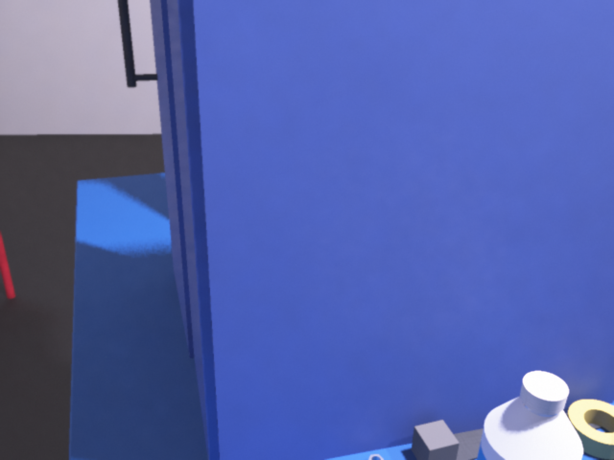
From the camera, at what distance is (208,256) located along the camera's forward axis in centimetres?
43.3

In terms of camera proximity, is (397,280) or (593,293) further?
(593,293)

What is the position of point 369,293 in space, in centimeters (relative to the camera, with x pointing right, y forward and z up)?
(5.1, 48.5, -5.2)

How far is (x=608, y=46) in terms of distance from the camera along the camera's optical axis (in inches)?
17.27

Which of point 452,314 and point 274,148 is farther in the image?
point 452,314

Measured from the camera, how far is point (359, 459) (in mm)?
559

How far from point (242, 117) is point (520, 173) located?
225mm

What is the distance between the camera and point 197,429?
1.927 feet

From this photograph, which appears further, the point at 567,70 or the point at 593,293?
the point at 593,293

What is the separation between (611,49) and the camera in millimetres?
440

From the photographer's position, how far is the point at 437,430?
1.806 ft

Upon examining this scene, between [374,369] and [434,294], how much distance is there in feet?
0.279

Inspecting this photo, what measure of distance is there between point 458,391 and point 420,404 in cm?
3.8

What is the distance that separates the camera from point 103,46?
148.56 inches

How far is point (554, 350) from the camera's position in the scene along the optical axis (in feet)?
1.870

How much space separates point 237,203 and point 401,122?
0.129 metres

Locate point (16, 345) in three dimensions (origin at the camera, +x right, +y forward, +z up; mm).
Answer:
(-967, 1997, -385)
